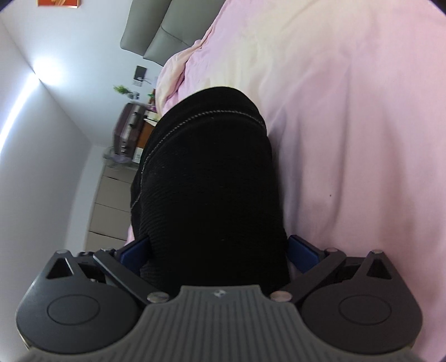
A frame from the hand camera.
Operator: Tell me how far into the scene the folded black pants at [209, 178] sits, measured from the camera. I need it in cm.
Robot: 13.1 cm
Operator: Tell me how far into the scene the pink duvet at [348, 111] sits, measured from the camera. I need it in cm.
Robot: 11.4 cm
Operator: Tell me how far into the scene the grey headboard at [156, 31] sits, measured from the camera. I need it in cm.
Robot: 87.0 cm
